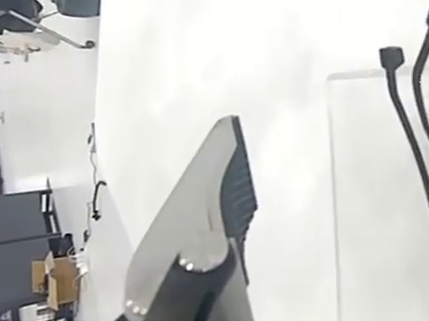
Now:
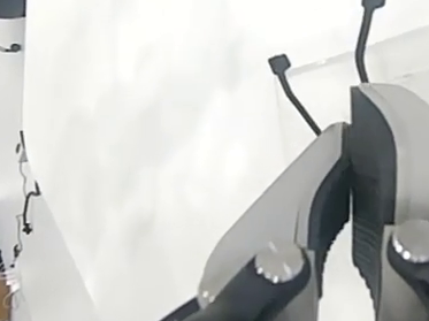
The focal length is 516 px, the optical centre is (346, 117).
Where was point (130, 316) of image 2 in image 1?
out of view
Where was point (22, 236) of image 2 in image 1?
[91, 222]
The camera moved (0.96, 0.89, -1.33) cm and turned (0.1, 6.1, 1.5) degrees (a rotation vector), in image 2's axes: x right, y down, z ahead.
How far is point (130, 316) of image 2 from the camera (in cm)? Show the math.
Same point in image 1: out of view, so can't triangulate
Depth by eye ≈ 34.4 cm
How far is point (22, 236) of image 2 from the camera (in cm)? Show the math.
Same point in image 1: (91, 222)
Lens distortion: too large to triangulate
Depth by eye ≈ 371.1 cm
